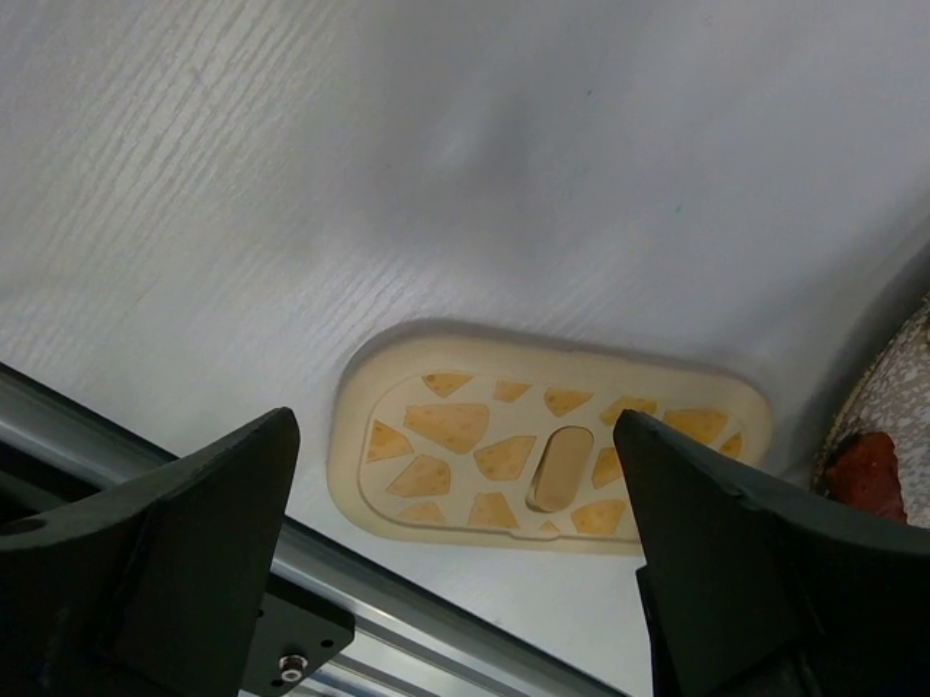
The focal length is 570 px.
how far in front of the tool tip is the speckled plate at <890, 400>, along the approach -> 0.062 m
Say whether the arm needs to shift left or right to align with the speckled plate at <890, 400>. -> Right
